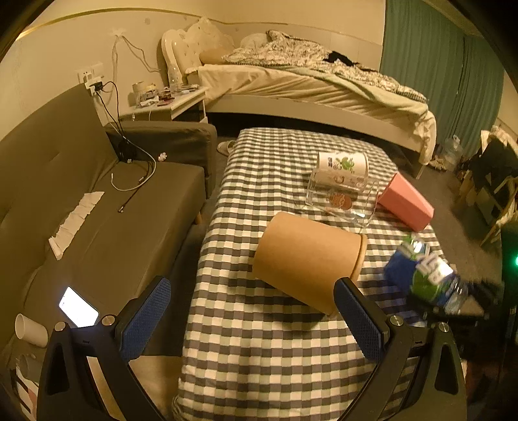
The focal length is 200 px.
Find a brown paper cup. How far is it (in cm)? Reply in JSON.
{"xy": [301, 255], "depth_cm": 15.8}
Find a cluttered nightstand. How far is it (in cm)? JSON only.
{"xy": [187, 107], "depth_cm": 96.9}
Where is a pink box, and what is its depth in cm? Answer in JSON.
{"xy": [400, 198], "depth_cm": 25.0}
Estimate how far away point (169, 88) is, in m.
0.97
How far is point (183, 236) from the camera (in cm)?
66.3
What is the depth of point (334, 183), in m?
0.30
